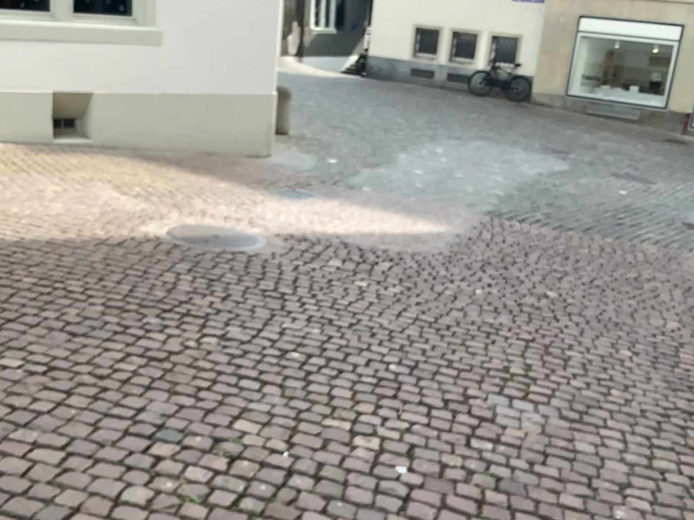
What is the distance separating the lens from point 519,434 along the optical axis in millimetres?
3565

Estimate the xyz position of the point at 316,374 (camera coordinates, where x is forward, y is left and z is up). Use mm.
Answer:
(3887, 140, -523)

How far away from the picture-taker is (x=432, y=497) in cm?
289

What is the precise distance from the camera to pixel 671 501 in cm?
317

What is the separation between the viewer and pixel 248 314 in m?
4.63

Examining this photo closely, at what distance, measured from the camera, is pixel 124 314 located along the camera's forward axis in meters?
4.33

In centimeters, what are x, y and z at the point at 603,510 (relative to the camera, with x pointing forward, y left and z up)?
(302, -90, -88)

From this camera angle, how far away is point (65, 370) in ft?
11.5

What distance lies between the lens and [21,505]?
2439mm

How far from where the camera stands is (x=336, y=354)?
419 centimetres

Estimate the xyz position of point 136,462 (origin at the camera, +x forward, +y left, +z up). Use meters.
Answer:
(2.81, 0.70, -0.68)

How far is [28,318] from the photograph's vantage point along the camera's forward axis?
408cm

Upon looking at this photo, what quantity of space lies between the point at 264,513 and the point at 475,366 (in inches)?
76.6
